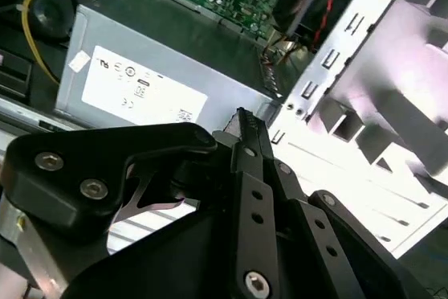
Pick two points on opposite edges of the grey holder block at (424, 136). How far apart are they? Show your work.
Physical size ≈ 3.2 cm
Endpoints: (412, 151), (435, 124)
Size in the image = √((435 - 412)² + (151 - 124)²) = 35 px
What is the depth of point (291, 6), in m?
0.243
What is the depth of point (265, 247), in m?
0.076
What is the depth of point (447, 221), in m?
1.565
